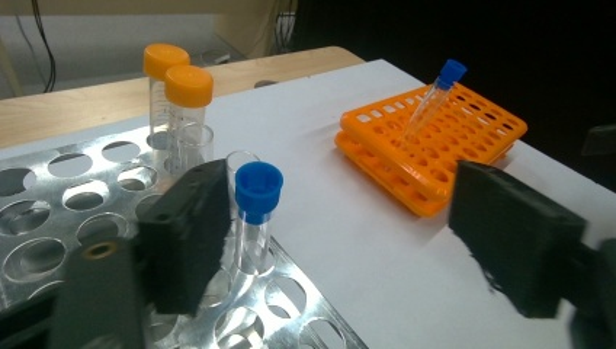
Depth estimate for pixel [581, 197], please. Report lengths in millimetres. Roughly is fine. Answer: Measured from the camera, pixel [581, 197] is 391 mm away.
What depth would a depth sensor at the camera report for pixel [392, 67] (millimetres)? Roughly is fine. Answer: From where the picture was taken, pixel [392, 67] is about 557 mm away.
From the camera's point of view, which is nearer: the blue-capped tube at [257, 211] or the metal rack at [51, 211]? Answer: Comparing the blue-capped tube at [257, 211] and the metal rack at [51, 211], the smaller distance from the camera belongs to the blue-capped tube.
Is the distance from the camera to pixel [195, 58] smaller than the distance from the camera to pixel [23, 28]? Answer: No
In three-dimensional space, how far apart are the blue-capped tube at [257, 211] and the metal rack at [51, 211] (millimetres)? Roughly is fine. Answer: The vector from the blue-capped tube at [257, 211] to the metal rack at [51, 211] has a length of 108 mm.
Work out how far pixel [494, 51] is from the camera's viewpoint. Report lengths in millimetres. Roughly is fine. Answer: In camera coordinates, pixel [494, 51] has a depth of 959 mm.
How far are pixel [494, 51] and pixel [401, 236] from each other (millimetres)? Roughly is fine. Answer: The real-world distance between pixel [494, 51] and pixel [401, 236] is approximately 945 mm.
